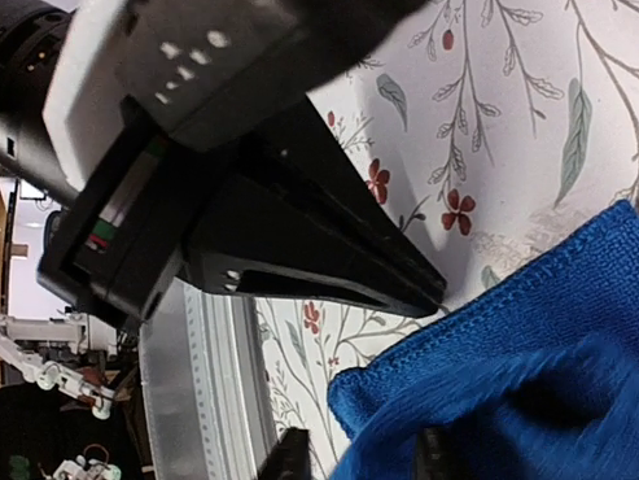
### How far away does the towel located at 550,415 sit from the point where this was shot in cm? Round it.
about 10 cm

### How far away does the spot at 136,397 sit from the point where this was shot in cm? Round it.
about 97 cm

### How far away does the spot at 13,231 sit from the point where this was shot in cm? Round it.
about 302 cm

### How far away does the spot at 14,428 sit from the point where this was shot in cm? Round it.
about 86 cm

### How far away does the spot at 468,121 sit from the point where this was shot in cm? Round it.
about 13 cm

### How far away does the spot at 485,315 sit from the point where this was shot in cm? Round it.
about 12 cm

